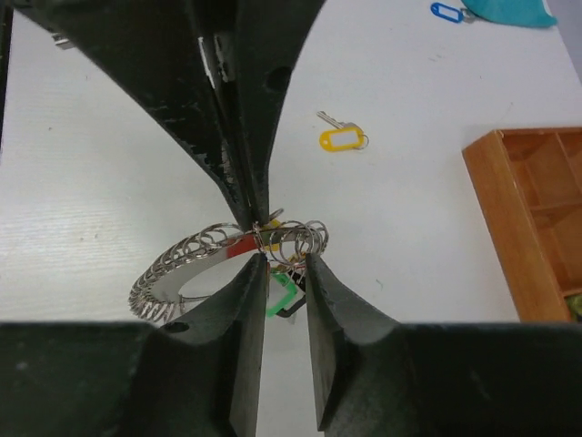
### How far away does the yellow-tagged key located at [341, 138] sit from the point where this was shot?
Approx. 0.360m.

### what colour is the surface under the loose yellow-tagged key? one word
White

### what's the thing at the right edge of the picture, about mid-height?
A brown wooden box with compartments

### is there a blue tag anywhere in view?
Yes, near the top right

